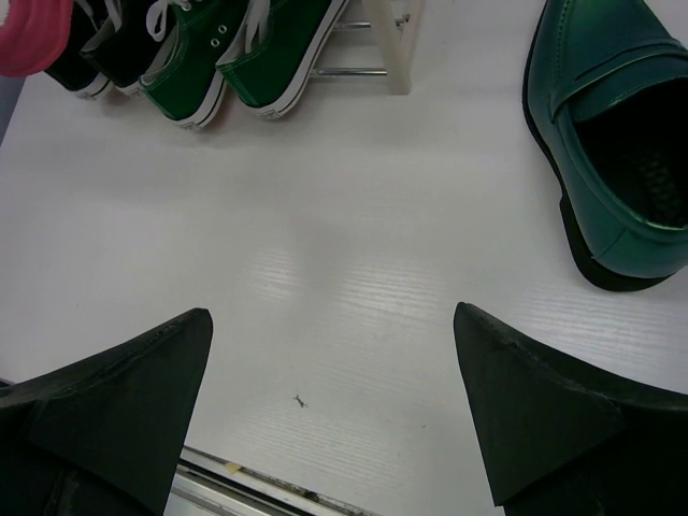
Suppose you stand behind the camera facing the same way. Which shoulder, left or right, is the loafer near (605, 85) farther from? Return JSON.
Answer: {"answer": "left"}
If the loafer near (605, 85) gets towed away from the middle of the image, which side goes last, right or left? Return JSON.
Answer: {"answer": "left"}
